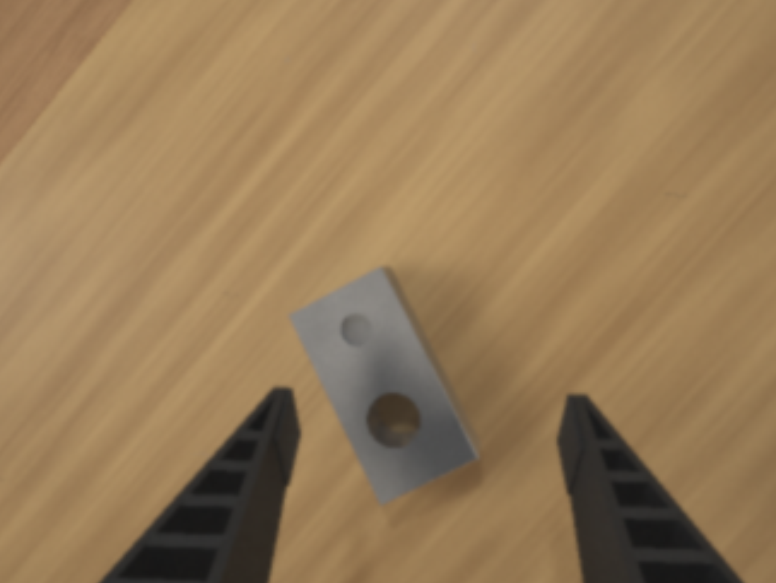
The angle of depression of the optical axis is 79°.
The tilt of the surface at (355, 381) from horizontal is 0°.
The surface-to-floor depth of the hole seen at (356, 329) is 0.4 centimeters.
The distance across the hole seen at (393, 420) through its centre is 1.8 centimeters.
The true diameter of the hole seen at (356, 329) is 1.1 centimeters.
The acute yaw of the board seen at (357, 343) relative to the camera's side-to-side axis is 63°.
